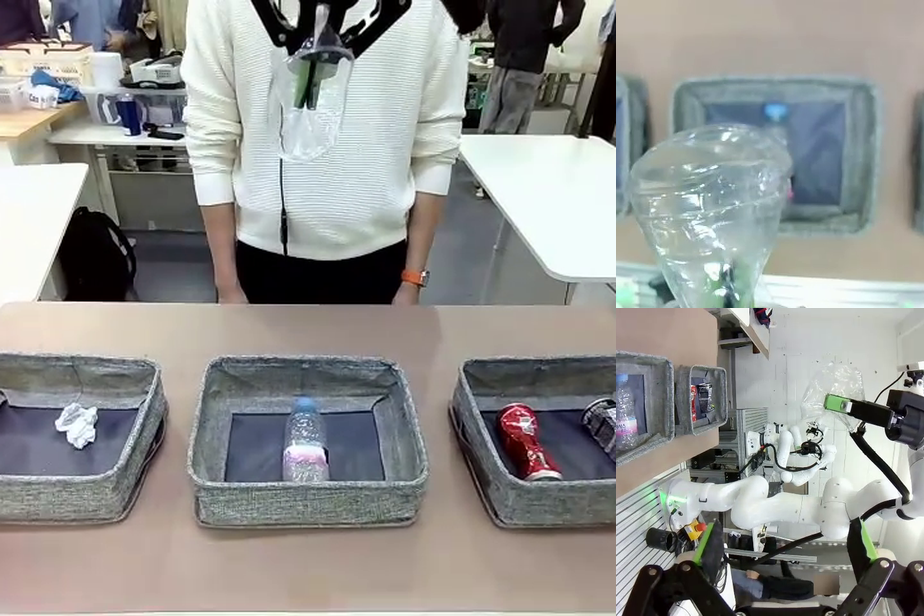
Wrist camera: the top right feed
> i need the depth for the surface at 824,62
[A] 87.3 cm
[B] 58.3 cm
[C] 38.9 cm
B
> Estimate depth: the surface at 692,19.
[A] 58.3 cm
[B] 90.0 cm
A
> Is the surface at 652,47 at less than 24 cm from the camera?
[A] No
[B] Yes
A
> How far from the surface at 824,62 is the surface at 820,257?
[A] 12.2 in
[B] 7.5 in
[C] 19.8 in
A
